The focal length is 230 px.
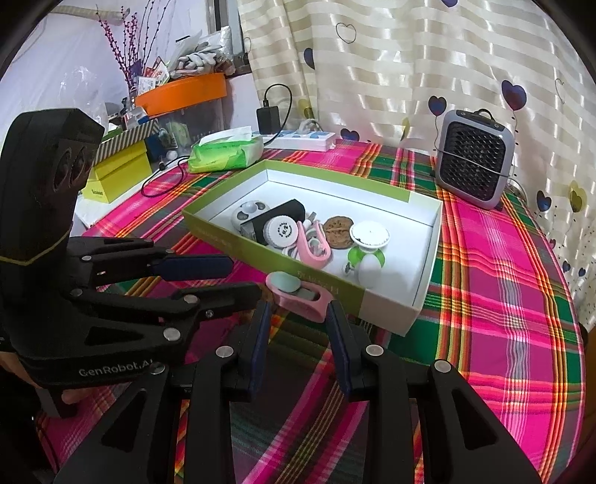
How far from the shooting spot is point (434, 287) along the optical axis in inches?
6.65

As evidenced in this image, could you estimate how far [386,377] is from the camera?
2.44 inches

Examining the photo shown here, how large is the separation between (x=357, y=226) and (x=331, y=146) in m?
0.33

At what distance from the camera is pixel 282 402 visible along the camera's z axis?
0.12m

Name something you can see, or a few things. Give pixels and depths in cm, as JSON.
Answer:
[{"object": "pink holder", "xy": [298, 294], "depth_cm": 15.4}, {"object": "box", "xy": [209, 227], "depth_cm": 20.5}]

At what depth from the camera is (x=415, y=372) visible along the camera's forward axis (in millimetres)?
67

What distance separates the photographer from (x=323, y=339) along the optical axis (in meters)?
0.15

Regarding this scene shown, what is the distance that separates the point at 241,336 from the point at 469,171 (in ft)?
1.12

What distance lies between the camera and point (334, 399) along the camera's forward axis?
115 mm

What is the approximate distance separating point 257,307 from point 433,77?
0.49m

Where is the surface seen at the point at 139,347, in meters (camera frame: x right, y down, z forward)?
(-0.056, 0.035, 0.062)

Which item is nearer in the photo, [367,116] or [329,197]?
[329,197]

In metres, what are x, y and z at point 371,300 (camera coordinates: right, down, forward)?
(0.046, 0.032, 0.135)

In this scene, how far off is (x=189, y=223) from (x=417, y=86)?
18.38 inches

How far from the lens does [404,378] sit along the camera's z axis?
0.199 feet

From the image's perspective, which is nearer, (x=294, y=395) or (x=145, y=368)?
(x=145, y=368)

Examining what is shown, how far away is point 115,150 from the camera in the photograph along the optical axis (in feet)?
1.12

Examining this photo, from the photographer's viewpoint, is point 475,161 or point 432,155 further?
point 432,155
